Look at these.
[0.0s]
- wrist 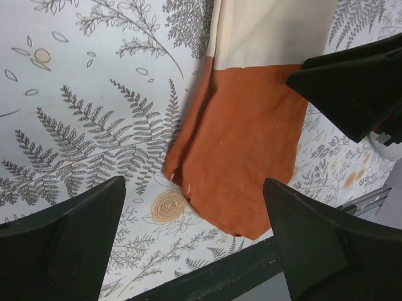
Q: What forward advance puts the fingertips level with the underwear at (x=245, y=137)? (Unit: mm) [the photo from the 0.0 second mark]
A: Around 88 mm.
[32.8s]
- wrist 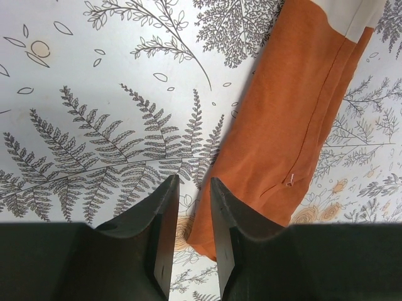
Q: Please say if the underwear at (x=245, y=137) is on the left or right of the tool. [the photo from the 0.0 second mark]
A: Right.
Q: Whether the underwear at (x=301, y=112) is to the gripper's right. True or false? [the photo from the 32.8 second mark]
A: True.
